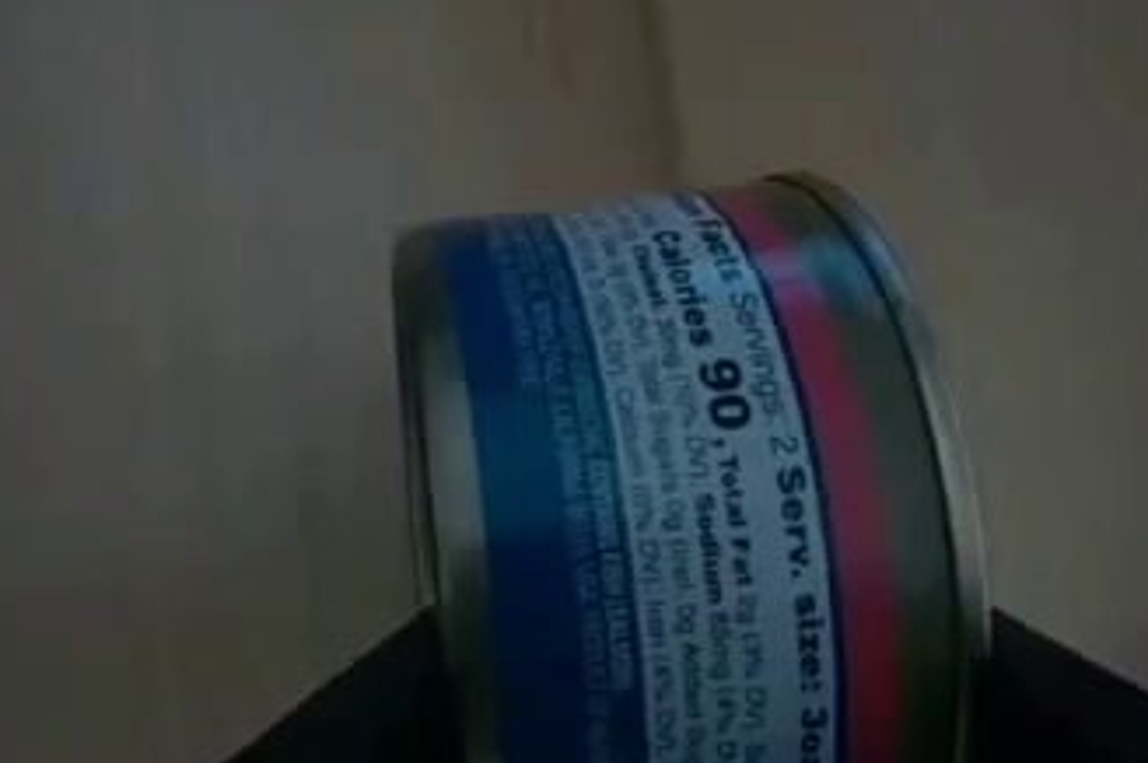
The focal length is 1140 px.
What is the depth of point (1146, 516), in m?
0.194
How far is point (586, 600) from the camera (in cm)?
8.4
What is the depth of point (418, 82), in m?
0.174
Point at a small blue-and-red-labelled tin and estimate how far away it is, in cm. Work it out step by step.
Pixel: (680, 593)
Opposite edges: (425, 603), (974, 537)
Span in pixels = sqrt((974 - 425)**2 + (603 - 537)**2) = 553 px
Physical span ~ 4.3 cm
Distance from the camera = focal length * physical span / span in pixels = 1140 * 4.3 / 553 = 8.9 cm
